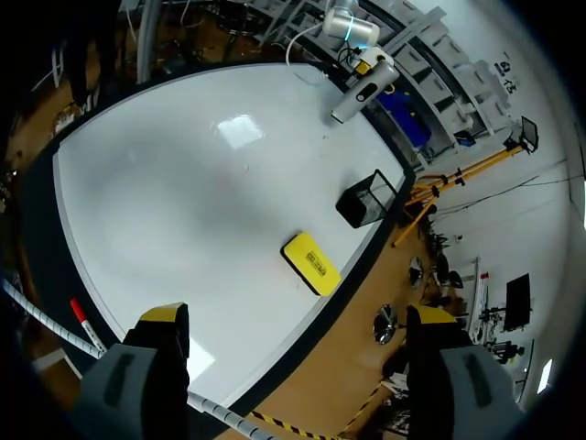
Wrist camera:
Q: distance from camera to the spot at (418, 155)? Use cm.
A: Looks like 155.4 cm.
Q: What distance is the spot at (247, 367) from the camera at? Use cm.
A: Roughly 22.8 cm from the viewpoint.
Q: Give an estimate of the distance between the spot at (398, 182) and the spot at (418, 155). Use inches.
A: 55.0 in or so.
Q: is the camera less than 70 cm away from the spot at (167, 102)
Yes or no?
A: yes
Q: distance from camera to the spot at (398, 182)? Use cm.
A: The depth is 58.9 cm.
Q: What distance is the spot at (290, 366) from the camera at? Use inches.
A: It's 10.4 in away.
